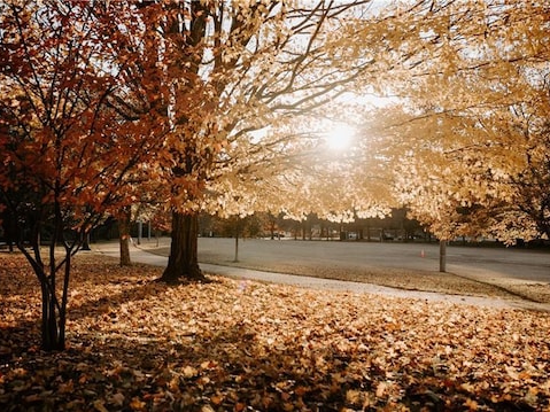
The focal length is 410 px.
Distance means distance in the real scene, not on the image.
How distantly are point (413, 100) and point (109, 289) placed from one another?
822cm

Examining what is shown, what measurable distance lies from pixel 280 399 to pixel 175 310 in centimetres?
441

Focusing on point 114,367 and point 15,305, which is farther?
point 15,305

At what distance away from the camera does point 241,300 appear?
9.61 m

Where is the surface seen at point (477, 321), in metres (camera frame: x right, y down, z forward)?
(3.98, 2.28, 7.93)

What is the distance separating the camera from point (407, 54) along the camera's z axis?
700cm

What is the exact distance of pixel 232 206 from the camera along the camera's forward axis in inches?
414

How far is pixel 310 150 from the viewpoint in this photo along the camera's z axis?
9387 mm

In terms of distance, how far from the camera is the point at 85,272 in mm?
14503

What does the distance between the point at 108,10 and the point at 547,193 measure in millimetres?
16262

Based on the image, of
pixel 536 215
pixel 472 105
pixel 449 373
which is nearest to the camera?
pixel 449 373

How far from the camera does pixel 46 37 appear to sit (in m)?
5.14

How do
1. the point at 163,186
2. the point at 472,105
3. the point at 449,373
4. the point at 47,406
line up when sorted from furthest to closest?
the point at 472,105 → the point at 163,186 → the point at 449,373 → the point at 47,406

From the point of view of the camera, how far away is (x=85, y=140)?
14.6 ft

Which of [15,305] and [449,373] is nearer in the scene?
[449,373]

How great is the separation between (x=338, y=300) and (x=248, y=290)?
2481 mm

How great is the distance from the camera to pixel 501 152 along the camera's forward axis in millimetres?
7860

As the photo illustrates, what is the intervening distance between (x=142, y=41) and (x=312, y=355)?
4653mm

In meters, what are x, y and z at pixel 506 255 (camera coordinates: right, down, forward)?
(21.49, 4.58, 37.22)

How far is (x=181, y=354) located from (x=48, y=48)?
4037mm

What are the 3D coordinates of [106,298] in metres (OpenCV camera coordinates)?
(-3.56, 1.97, 8.88)

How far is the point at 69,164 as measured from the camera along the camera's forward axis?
15.0 feet
